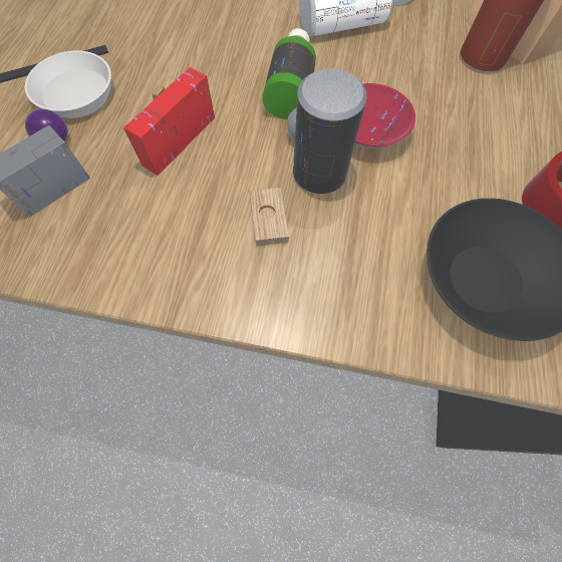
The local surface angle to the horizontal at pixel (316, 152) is 90°.
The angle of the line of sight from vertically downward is 23°.
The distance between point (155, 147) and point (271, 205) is 149 millimetres.
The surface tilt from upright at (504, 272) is 90°.
